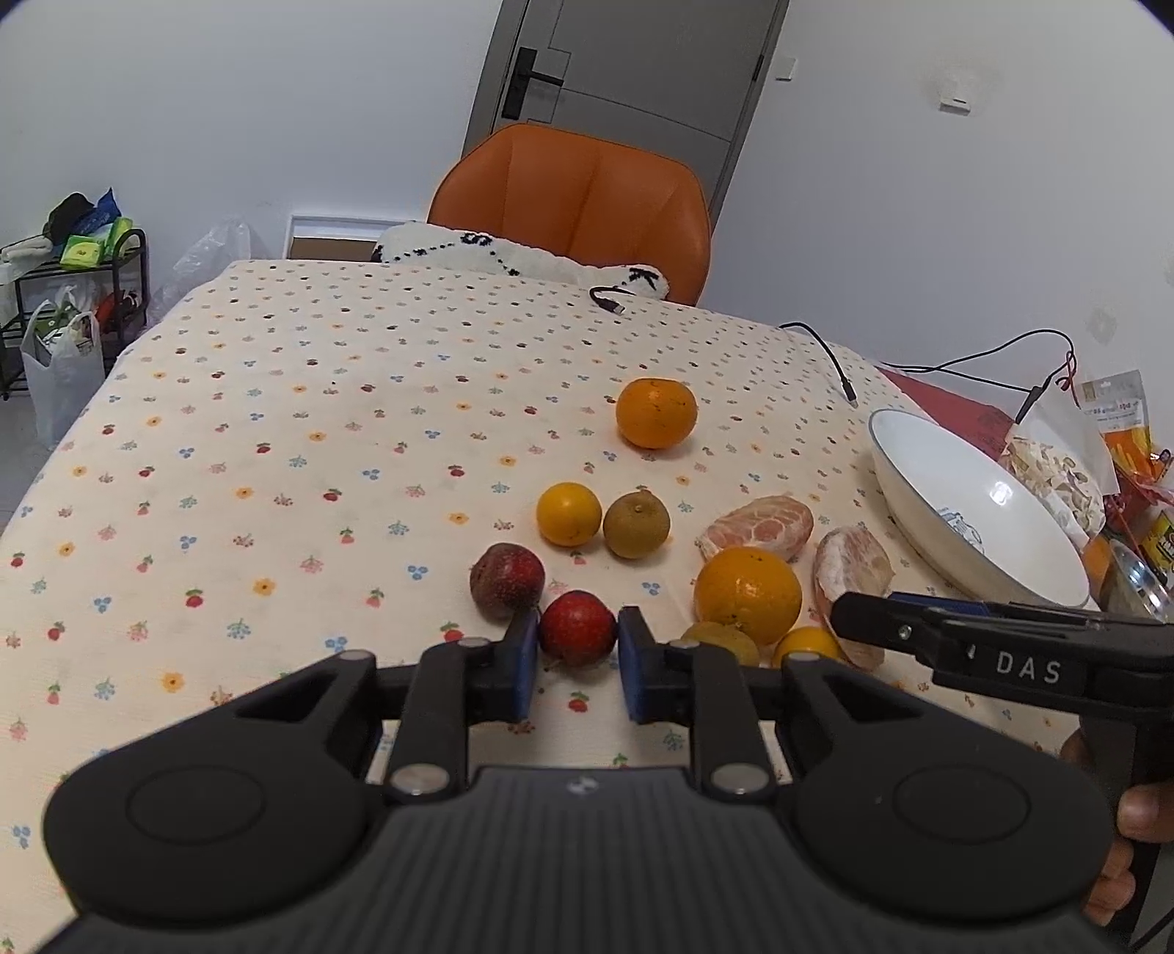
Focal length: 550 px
In the real world, how wide is the large orange located at (654, 409)?
Answer:
~43 mm.
How broad is the yellow citrus located at (569, 514)?
Answer:
~25 mm.
Camera distance of the small orange located at (805, 637)?
Answer:
~179 mm.
What's the depth to the yellow citrus located at (569, 514)?
Answer:
~205 mm.
How far does the small red fruit located at (577, 630) lie from the point of view of this shot?
Answer:
~149 mm.
